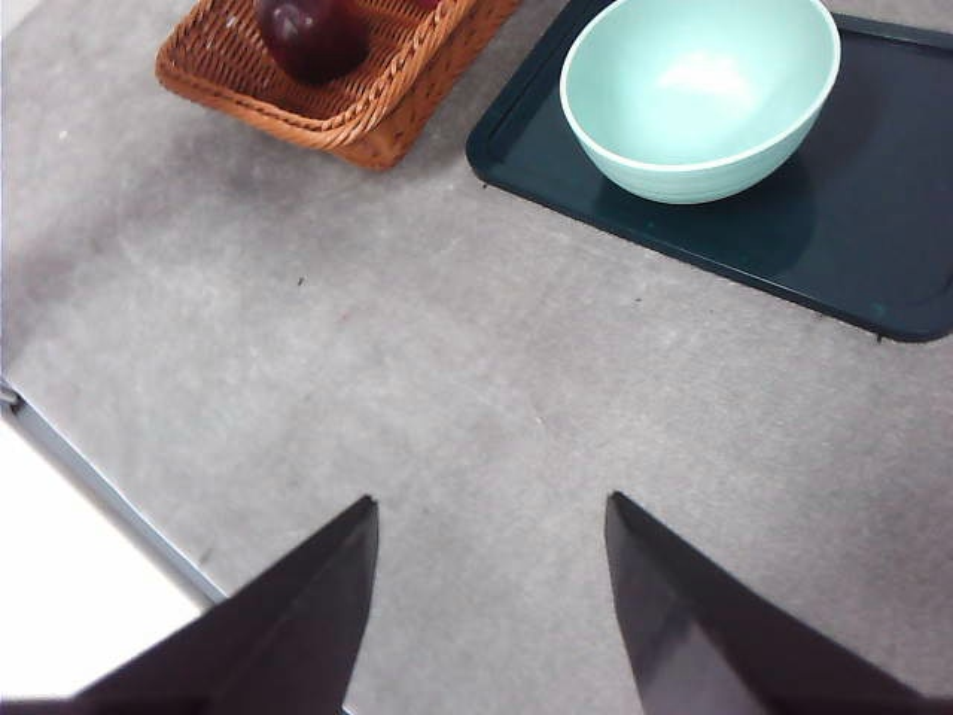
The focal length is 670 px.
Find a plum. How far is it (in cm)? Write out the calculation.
Position in the image: (311, 36)
Edges: (264, 43), (368, 43)
Apparent size = 368 - 264 = 104 px
Physical size: about 6.5 cm
Depth = focal length * physical size / apparent size = 670 * 6.5 / 104 = 41.9 cm
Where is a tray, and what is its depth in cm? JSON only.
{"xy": [879, 283], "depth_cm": 29.3}
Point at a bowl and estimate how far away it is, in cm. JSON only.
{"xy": [697, 90], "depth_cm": 35.9}
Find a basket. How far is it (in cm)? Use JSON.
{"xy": [371, 105], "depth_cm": 34.9}
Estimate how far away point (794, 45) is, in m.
0.314
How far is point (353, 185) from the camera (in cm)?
41.7
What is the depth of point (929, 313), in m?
0.279
